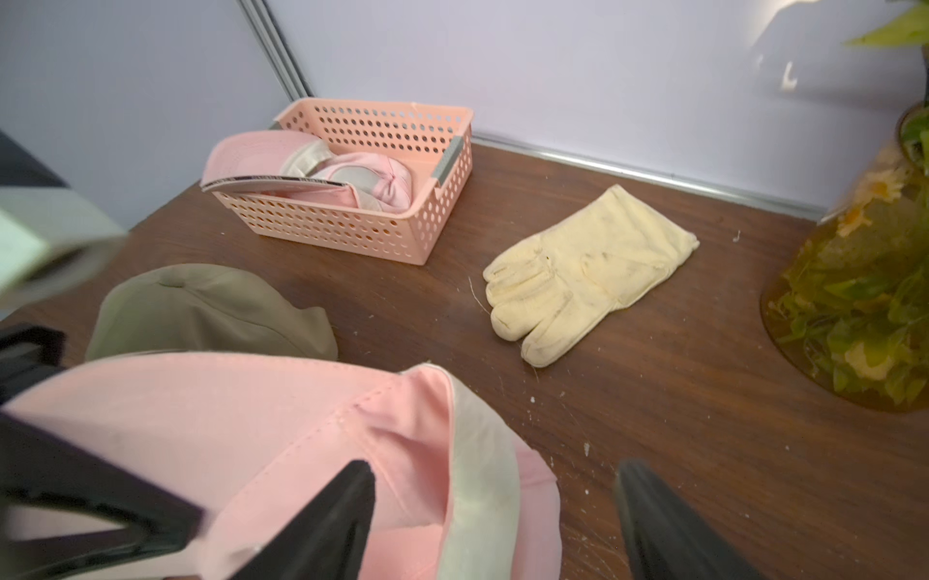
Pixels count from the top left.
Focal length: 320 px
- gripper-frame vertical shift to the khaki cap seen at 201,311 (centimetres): 4 down
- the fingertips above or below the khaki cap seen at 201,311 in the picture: below
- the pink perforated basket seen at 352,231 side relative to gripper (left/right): left
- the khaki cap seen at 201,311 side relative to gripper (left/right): left
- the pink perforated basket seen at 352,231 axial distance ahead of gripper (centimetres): 31
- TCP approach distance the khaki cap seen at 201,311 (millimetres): 163
